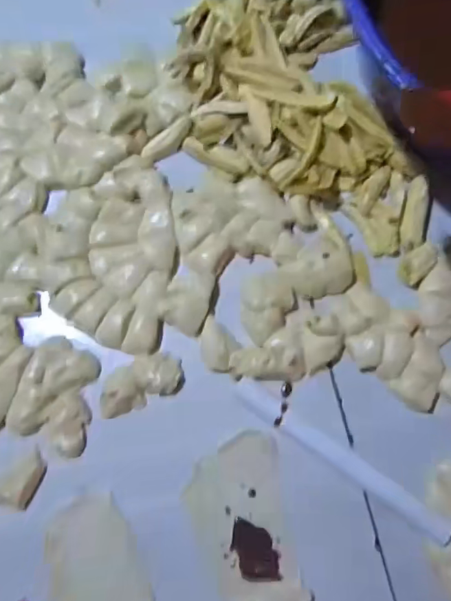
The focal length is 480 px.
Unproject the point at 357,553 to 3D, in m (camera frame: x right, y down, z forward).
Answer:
(0.124, 0.237, 0.450)

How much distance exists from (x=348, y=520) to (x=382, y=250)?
0.27m

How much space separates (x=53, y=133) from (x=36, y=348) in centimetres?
24.7

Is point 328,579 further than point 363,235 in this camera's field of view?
No

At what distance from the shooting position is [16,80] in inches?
22.00

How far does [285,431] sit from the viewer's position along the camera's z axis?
1.551 ft

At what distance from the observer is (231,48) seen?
537 millimetres

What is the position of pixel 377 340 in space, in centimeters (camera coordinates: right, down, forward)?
(15.2, 3.9, 47.7)

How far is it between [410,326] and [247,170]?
0.23 m

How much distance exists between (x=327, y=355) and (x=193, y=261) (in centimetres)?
17.1

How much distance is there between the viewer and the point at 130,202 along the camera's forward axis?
1.719 feet

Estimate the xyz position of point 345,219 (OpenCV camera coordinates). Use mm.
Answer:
(130, -88, 519)

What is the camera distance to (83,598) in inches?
17.51

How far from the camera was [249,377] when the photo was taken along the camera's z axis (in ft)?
1.59

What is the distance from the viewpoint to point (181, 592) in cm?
44.0

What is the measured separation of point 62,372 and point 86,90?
0.32 m

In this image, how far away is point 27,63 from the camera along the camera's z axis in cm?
56.0

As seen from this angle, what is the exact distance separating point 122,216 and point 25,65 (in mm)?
223

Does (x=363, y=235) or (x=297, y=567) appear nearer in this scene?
(x=297, y=567)

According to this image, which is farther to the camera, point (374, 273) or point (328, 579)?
point (374, 273)

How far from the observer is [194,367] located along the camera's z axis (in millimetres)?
486
